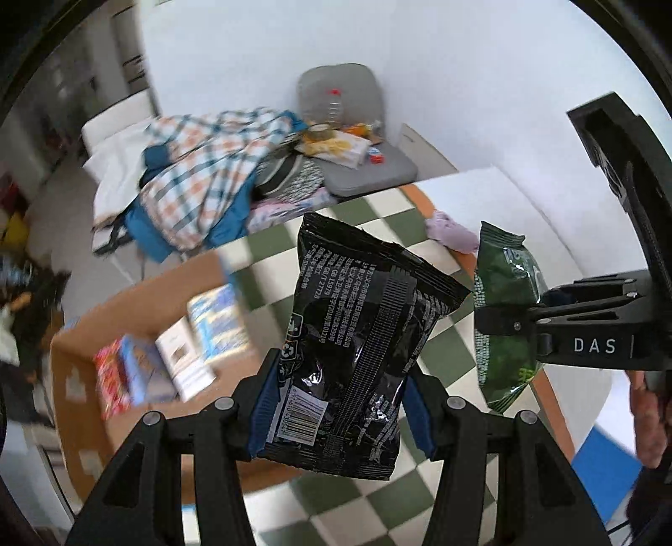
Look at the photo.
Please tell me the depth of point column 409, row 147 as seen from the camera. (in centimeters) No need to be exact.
~99 cm
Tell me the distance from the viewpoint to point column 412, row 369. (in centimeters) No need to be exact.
~10 cm
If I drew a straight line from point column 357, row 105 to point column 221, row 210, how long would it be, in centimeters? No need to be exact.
~75 cm
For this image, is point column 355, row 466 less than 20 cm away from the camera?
yep
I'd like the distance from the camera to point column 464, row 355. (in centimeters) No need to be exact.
~36 cm
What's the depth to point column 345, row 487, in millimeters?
~263 mm
